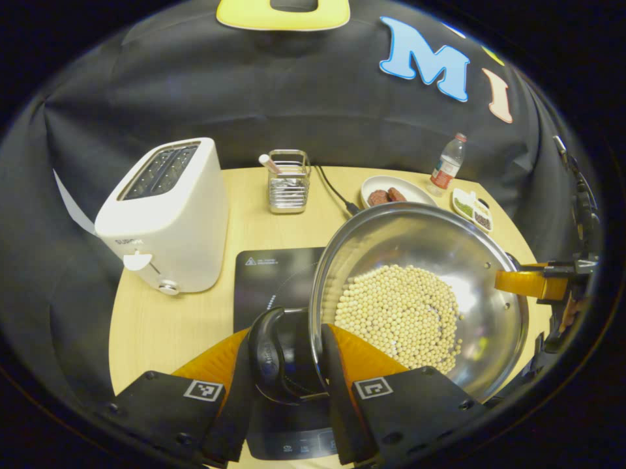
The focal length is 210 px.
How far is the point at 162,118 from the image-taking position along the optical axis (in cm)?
31.1

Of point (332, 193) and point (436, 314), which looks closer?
point (436, 314)

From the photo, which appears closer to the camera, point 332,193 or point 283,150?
point 283,150

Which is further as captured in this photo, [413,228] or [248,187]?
[248,187]

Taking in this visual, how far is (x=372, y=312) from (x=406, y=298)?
51 millimetres

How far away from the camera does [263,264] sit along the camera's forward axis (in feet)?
0.911

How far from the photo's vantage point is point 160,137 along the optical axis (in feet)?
1.145

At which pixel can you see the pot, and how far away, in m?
[422,260], 0.252 m

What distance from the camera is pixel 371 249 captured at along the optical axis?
0.757 ft

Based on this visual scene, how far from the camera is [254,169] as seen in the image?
51.4 centimetres

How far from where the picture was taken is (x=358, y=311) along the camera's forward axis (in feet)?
0.661

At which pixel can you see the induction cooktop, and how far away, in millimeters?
[272, 280], 263 millimeters

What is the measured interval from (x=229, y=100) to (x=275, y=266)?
407mm

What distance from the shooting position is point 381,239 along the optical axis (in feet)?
0.758

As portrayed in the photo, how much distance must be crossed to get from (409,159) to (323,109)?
13.29 inches

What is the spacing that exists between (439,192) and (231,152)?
601 millimetres

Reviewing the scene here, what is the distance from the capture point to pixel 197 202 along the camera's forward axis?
216mm

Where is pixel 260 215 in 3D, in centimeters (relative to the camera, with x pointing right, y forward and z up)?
(-10.4, 40.6, 4.4)

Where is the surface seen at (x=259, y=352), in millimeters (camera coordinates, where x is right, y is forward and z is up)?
(-30, 106, -83)
